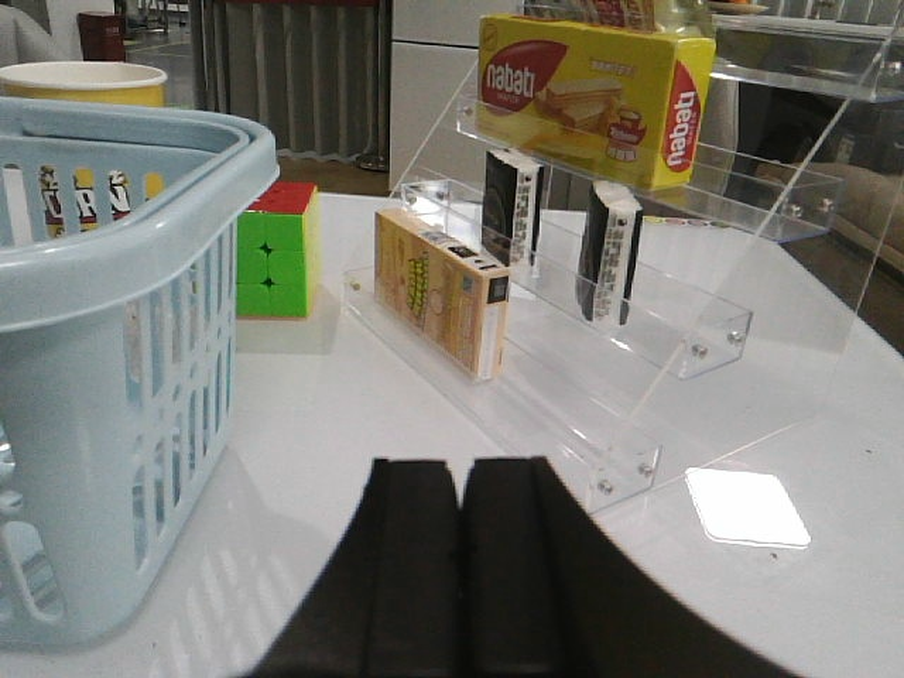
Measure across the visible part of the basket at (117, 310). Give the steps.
Actual span ≈ 24.7 cm
Opposite edges: (138, 108), (138, 606)
Span in the image = 606 - 108 = 498 px
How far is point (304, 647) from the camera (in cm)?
7.2
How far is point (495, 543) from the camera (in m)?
0.093
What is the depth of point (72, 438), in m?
0.234
